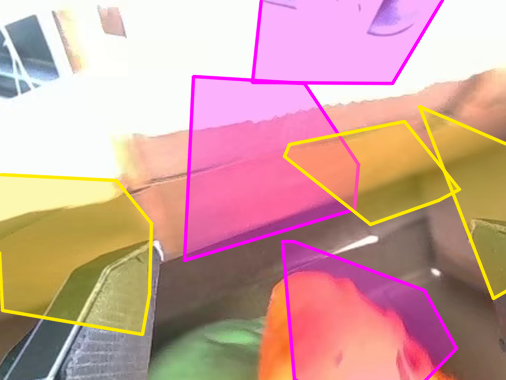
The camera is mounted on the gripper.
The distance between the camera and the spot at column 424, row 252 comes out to 0.257 m.
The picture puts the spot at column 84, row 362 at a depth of 0.068 m.
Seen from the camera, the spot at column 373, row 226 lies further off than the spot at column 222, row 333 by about 0.059 m.
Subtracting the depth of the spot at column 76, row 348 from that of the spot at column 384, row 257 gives 0.192 m.
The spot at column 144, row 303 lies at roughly 0.096 m from the camera.
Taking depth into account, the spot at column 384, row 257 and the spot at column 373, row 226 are 0.018 m apart.
